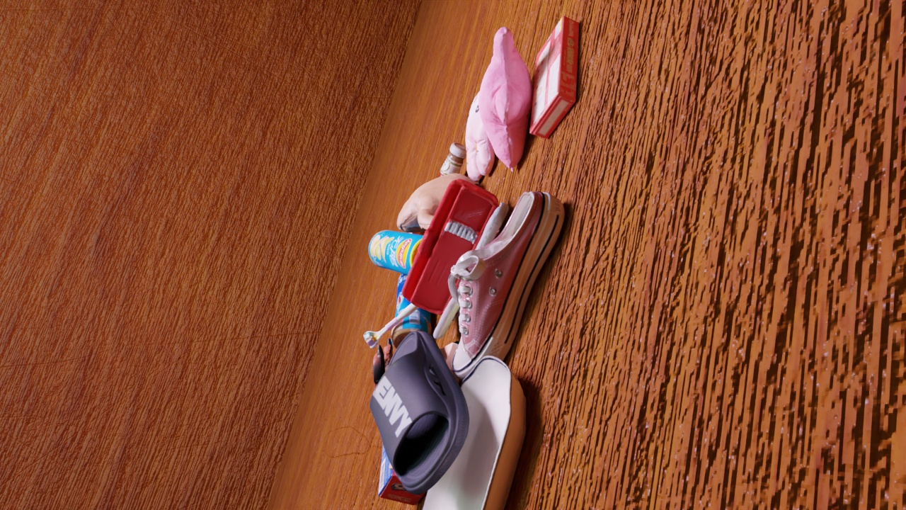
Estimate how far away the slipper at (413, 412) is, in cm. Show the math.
Opposite edges: (397, 347), (447, 469)
True size across the line of sight: about 15.0 cm
Size in the image = sqrt((447 - 397)^2 + (469 - 347)^2) = 132 px
Focal length: about 650 px
Depth = focal length * true size / size in the image = 650 * 15.0 / 132 = 73.9 cm
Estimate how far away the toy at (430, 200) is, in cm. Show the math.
Opposite edges: (400, 229), (457, 173)
True size across the line of sight: about 12.8 cm
Size in the image = sqrt((457 - 400)^2 + (229 - 173)^2) = 80 px
Depth = focal length * true size / size in the image = 650 * 12.8 / 80 = 104.0 cm
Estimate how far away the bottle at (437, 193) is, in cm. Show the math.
Opposite edges: (465, 147), (401, 229)
True size across the line of sight: about 19.2 cm
Size in the image = sqrt((465 - 401)^2 + (229 - 147)^2) = 104 px
Depth = focal length * true size / size in the image = 650 * 19.2 / 104 = 120.0 cm
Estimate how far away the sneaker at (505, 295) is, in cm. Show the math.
Opposite edges: (539, 192), (458, 377)
True size across the line of sight: about 22.5 cm
Size in the image = sqrt((539 - 458)^2 + (377 - 192)^2) = 202 px
Depth = focal length * true size / size in the image = 650 * 22.5 / 202 = 72.4 cm
